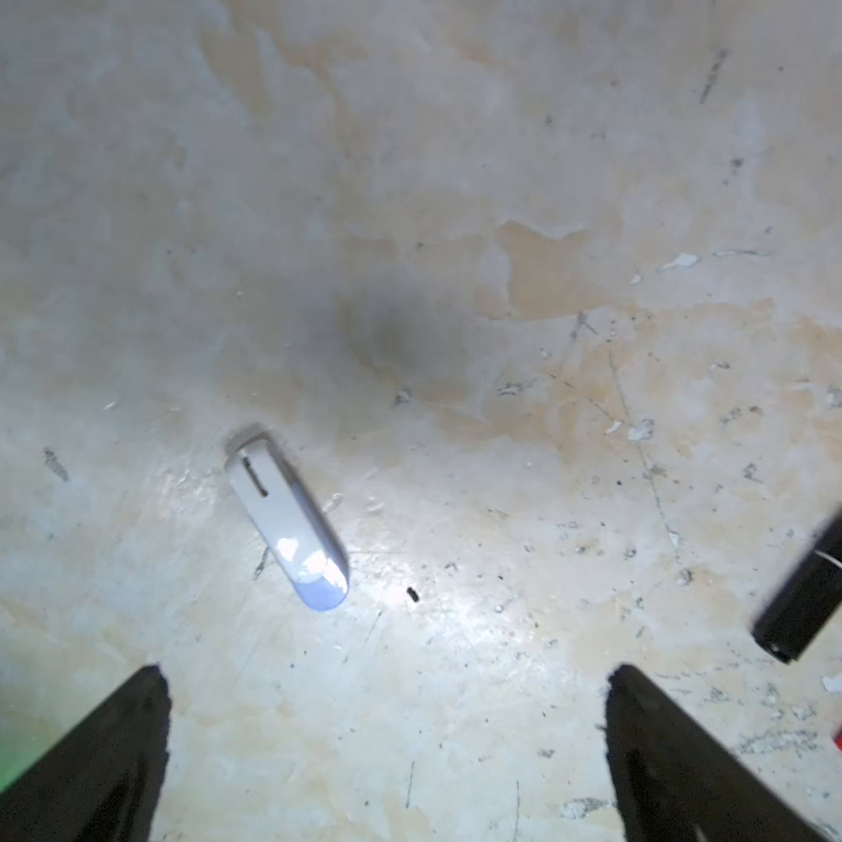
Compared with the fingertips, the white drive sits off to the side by 38 mm left.
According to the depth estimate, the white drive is 156 mm from the camera.
